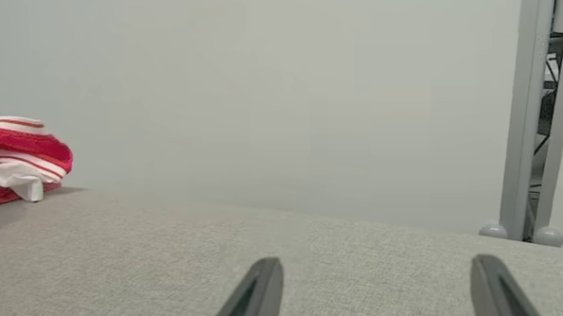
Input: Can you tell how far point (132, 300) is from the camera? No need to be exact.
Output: roughly 28 centimeters
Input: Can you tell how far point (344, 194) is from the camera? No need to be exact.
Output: roughly 66 centimeters
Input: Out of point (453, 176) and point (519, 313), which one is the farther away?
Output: point (453, 176)
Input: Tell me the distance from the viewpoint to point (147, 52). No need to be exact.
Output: roughly 74 centimeters
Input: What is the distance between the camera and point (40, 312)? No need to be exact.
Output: roughly 28 centimeters
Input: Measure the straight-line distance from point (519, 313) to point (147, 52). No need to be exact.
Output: roughly 73 centimeters
